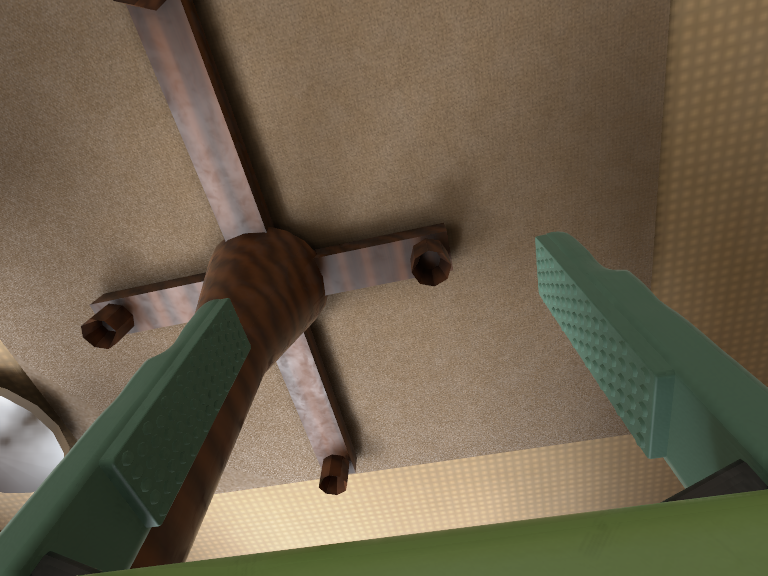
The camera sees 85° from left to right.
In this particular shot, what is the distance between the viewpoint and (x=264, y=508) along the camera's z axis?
1.216m

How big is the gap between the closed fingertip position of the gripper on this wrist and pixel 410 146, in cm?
64.9

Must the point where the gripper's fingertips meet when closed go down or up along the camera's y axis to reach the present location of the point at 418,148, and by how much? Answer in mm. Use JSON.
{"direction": "up", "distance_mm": 248}

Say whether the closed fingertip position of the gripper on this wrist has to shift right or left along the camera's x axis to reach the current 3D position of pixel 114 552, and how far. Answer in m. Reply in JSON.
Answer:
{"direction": "left", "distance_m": 0.054}

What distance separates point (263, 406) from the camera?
102.3 cm

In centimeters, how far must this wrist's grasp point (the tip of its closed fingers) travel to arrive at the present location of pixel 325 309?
76.2

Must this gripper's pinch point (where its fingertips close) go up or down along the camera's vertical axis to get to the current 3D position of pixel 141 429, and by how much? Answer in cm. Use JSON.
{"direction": "down", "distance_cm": 2.9}

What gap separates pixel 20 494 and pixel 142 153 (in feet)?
3.675

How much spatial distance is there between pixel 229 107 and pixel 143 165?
0.660 ft

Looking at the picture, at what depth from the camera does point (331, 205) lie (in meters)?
0.793

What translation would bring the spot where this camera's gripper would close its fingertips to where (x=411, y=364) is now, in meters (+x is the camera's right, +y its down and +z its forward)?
(0.063, 0.171, 0.813)

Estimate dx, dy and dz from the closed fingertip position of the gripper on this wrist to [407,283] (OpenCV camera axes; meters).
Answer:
(0.049, -0.012, 0.719)

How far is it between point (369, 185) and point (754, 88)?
0.664m

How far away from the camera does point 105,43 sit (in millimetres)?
677

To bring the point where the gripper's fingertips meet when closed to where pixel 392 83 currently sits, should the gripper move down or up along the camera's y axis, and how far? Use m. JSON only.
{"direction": "up", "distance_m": 0.340}

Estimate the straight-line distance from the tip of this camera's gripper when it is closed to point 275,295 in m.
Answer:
0.556

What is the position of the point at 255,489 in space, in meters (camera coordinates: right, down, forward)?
(-0.359, 0.563, 1.179)

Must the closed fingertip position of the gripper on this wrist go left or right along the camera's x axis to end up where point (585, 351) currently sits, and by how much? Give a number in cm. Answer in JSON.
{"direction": "right", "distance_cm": 5.1}

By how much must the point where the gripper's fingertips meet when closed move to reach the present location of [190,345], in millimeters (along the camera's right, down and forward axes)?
(-55, 14, -24)

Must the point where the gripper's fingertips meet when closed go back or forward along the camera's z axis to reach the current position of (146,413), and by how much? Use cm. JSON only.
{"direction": "back", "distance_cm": 4.9}
